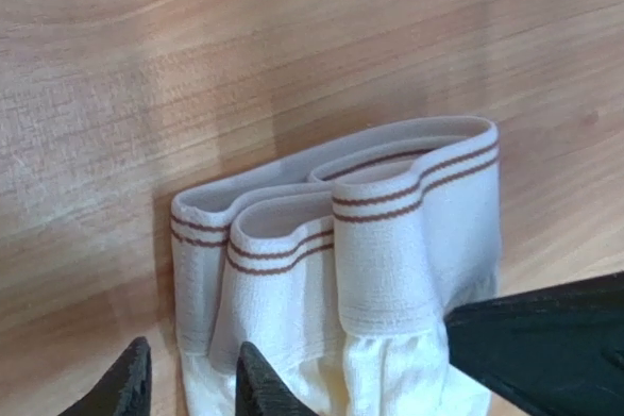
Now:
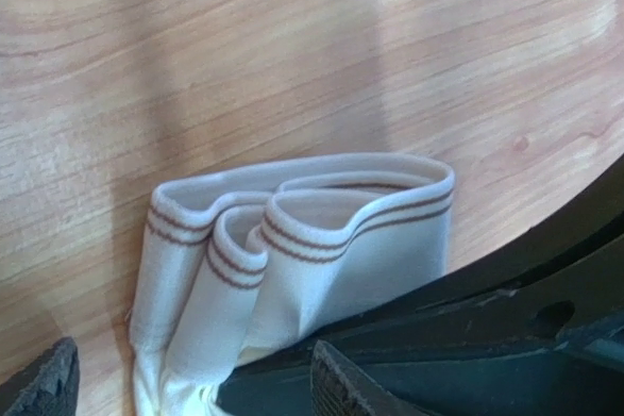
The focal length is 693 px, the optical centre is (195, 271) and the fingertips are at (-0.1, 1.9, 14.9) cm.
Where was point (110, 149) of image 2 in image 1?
[167, 93]
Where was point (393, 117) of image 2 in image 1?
[456, 80]
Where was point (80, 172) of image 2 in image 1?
[136, 115]
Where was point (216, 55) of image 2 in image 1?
[280, 2]
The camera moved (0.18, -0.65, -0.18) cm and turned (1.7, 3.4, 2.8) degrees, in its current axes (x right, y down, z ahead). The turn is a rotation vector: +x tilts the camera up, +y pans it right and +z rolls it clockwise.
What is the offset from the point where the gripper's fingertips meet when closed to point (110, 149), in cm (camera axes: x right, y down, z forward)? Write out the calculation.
Match in image 1: (167, 93)
Lens distortion: small
Corrected for the turn = (167, 93) rotated by (-1.7, -3.4, -2.8) degrees = (118, 117)
Parallax in y = 117 − 149 = -32 px
Pixels from centre = 117 − 271 = -154 px
Depth = (focal length × move down − pixels from centre × move ahead) ÷ parallax = (693 × (-0.65) − (-154) × (-0.18)) ÷ (-32) = (-450.45 − 27.72) ÷ (-32) = -478.17 ÷ (-32) = 14.9 cm
Right of the camera = (x − centre x) × depth ÷ focal length = (110 − 195) × 14.9 ÷ 693 = -1.8 cm
Down from the camera = (y − centre y) × depth ÷ focal length = (149 − 271) × 14.9 ÷ 693 = -2.6 cm
From the fingertips = (right, down, depth) − fingertips = (-1.8, -2.6, 14.9) − (-0.1, 1.9, 14.9) = (-1.7, -4.5, 0.0) cm
Between the fingers? no
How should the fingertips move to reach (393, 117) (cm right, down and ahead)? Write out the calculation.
Match in image 1: (456, 80)
Lens distortion: small
Corrected for the turn = (456, 80) rotated by (-1.7, -3.4, -2.8) degrees = (399, 94)
Parallax in y = 94 − 117 = -23 px
Pixels from centre = 94 − 271 = -177 px
Depth = (focal length × move down − pixels from centre × move ahead) ÷ parallax = (693 × (-0.65) − (-177) × (-0.18)) ÷ (-23) = (-450.45 − 31.86) ÷ (-23) = -482.31 ÷ (-23) = 21.0 cm
Right of the camera = (x − centre x) × depth ÷ focal length = (393 − 195) × 21.0 ÷ 693 = 6.0 cm
Down from the camera = (y − centre y) × depth ÷ focal length = (117 − 271) × 21.0 ÷ 693 = -4.7 cm
From the fingertips = (right, down, depth) − fingertips = (6.0, -4.7, 21.0) − (-0.1, 1.9, 14.9) = (6.1, -6.6, 6.1) cm
Between the fingers? no
